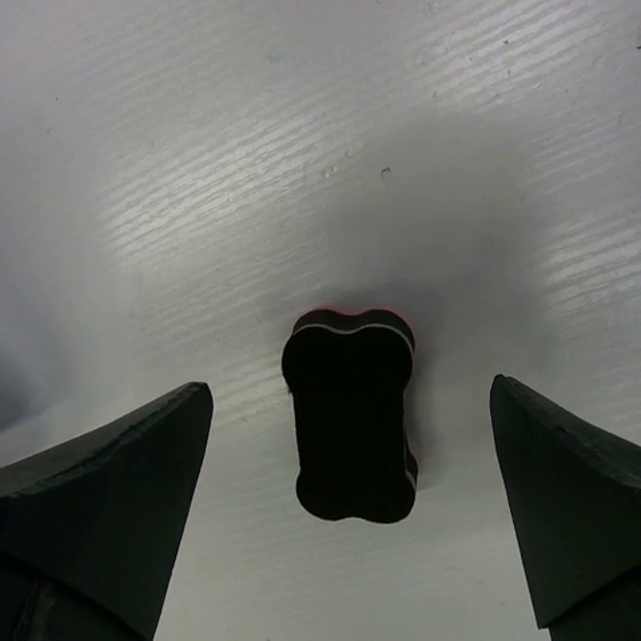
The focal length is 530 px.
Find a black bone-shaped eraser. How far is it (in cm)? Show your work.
Pixel: (350, 417)
Edge pixels: (347, 313), (352, 518)
Size in the image = √((352 - 347)² + (518 - 313)²) = 205 px
True size ≈ 7.0 cm
Distance = focal length × true size / size in the image = 530 × 7.0 / 205 = 18.1 cm
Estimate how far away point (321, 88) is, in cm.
15.0
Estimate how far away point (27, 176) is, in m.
0.169
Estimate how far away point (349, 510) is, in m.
0.179
